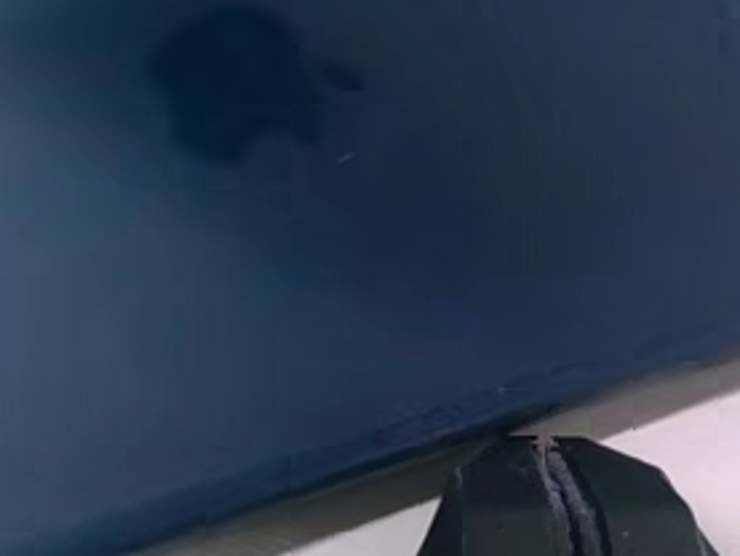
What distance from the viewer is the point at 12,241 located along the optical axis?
0.095 m

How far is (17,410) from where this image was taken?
8.9cm

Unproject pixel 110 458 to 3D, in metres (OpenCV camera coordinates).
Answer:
(-0.022, 0.015, 0.089)

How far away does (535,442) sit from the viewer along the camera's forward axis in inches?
3.33

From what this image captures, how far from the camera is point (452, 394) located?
0.096 m

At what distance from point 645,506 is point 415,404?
26mm

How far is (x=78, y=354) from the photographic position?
0.302 feet

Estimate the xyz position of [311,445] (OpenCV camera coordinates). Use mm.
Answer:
(-5, 15, 92)

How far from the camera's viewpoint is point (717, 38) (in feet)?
0.387

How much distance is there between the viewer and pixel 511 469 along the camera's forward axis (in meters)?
0.081

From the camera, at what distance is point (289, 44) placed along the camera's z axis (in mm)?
106

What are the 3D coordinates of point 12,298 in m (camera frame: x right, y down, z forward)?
(-0.031, 0.002, 0.093)

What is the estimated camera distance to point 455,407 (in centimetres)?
9.6
